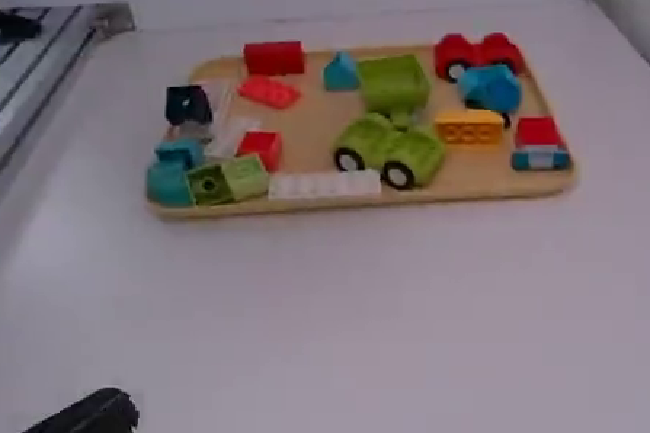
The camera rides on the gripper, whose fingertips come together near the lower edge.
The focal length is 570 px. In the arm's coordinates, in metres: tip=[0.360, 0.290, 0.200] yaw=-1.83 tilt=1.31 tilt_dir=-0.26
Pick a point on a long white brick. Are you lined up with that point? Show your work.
Long white brick: at (326, 183)
Where the gripper would land if lowered vertically: below the picture
Offset right in the picture ≈ -0.072 m
Offset up in the picture ≈ 0.337 m
Picture right, in the arm's axes = (cos(yaw), sin(yaw)) = (cos(-1.83), sin(-1.83)) = (-0.256, -0.967)
Picture up, in the arm's axes = (-sin(yaw), cos(yaw)) = (0.967, -0.256)
Move = offset right × picture right + offset up × picture up = -0.072 × (-0.256, -0.967) + 0.337 × (0.967, -0.256) = (0.344, -0.017) m
Target = tip + move = (0.360, 0.290) + (0.344, -0.017) = (0.704, 0.273) m
Distance to move = √(0.344² + (-0.017)²) = 0.344 m
Lined up (within 0.02 m)? 0.344 ≥ 0.02, so no
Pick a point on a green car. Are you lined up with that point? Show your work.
Green car: at (391, 153)
Where the gripper would land if lowered vertically: below the picture
Offset right in the picture ≈ -0.016 m
Offset up in the picture ≈ 0.356 m
Picture right, in the arm's axes = (cos(yaw), sin(yaw)) = (cos(-1.83), sin(-1.83)) = (-0.256, -0.967)
Picture up, in the arm's axes = (-sin(yaw), cos(yaw)) = (0.967, -0.256)
Move = offset right × picture right + offset up × picture up = -0.016 × (-0.256, -0.967) + 0.356 × (0.967, -0.256) = (0.348, -0.076) m
Target = tip + move = (0.360, 0.290) + (0.348, -0.076) = (0.708, 0.214) m
Distance to move = √(0.348² + (-0.076)²) = 0.356 m
Lined up (within 0.02 m)? 0.356 ≥ 0.02, so no
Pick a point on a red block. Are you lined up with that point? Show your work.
Red block: at (537, 132)
Where the gripper would land if lowered vertically: below the picture
Offset right in the picture ≈ 0.115 m
Offset up in the picture ≈ 0.387 m
Picture right, in the arm's axes = (cos(yaw), sin(yaw)) = (cos(-1.83), sin(-1.83)) = (-0.256, -0.967)
Picture up, in the arm's axes = (-sin(yaw), cos(yaw)) = (0.967, -0.256)
Move = offset right × picture right + offset up × picture up = 0.115 × (-0.256, -0.967) + 0.387 × (0.967, -0.256) = (0.345, -0.210) m
Target = tip + move = (0.360, 0.290) + (0.345, -0.210) = (0.705, 0.080) m
Distance to move = √(0.345² + (-0.210)²) = 0.404 m
Lined up (within 0.02 m)? 0.404 ≥ 0.02, so no
